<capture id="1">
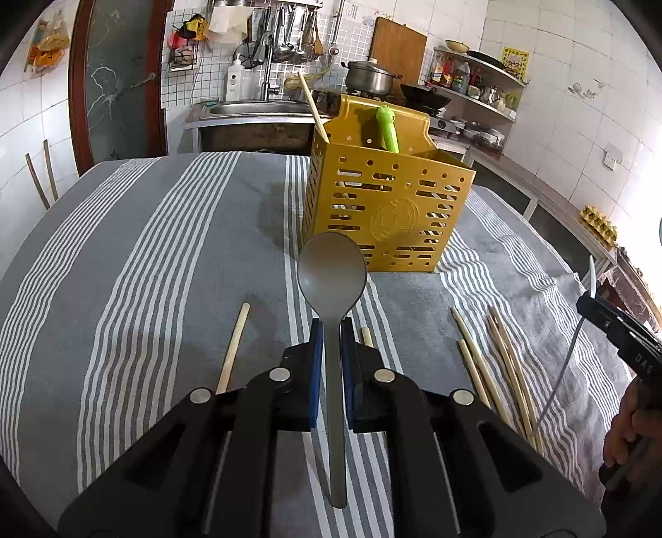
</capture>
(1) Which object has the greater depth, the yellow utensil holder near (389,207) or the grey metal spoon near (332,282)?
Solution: yellow utensil holder
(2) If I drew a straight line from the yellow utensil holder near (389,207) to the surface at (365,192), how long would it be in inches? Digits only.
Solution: 1.1
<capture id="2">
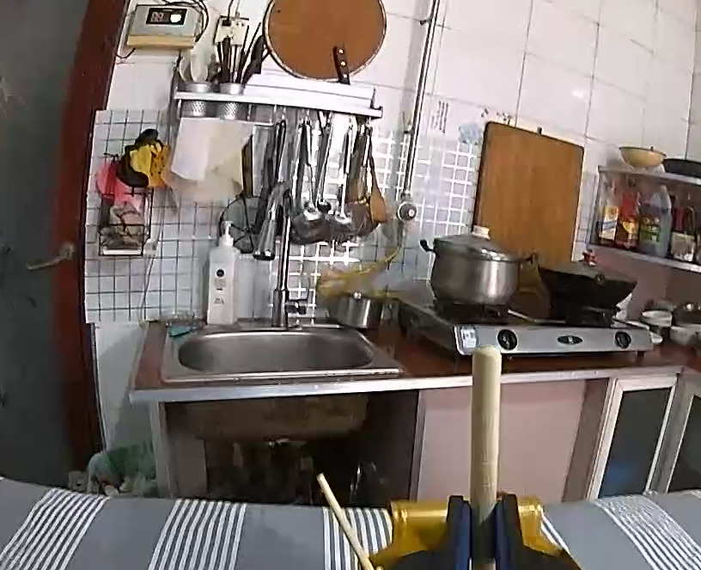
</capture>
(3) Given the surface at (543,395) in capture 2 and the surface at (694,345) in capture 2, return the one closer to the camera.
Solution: surface at (543,395) in capture 2
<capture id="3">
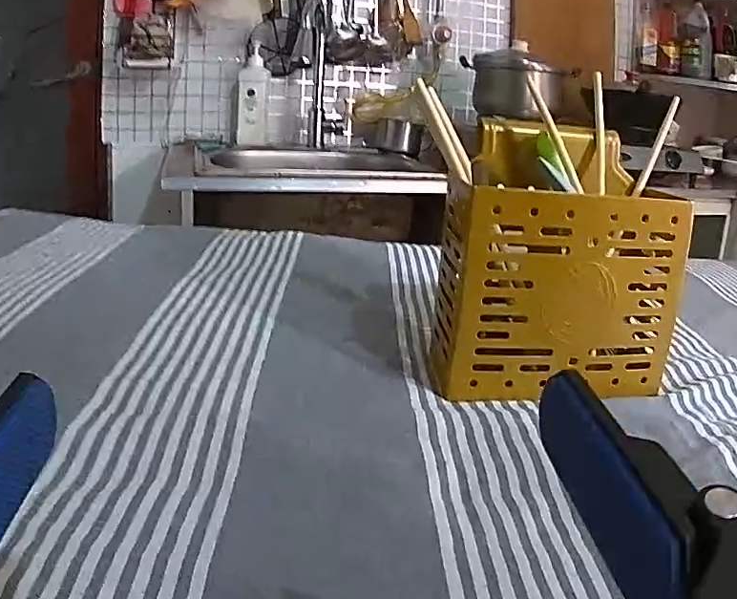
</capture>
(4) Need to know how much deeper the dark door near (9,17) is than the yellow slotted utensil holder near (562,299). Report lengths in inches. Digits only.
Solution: 36.5
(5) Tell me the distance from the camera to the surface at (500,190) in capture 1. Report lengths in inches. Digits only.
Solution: 47.4
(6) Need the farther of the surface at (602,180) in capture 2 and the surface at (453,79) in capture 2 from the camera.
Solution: surface at (602,180) in capture 2
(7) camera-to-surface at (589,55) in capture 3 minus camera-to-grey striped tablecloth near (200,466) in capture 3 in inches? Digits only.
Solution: 59.5
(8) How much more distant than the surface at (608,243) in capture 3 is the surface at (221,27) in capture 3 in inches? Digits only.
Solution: 43.8
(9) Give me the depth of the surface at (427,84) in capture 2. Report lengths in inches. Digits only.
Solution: 63.8
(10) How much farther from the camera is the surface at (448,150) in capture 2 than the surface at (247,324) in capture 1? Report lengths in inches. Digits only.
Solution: 58.4
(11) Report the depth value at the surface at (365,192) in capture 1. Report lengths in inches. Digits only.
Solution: 8.2
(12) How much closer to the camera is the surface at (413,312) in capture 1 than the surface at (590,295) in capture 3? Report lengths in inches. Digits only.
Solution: 4.1
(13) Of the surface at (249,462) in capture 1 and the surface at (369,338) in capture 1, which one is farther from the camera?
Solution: surface at (369,338) in capture 1
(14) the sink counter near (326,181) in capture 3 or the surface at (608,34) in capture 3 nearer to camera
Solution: sink counter near (326,181) in capture 3
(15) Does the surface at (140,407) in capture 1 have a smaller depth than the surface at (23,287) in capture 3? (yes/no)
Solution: Yes.
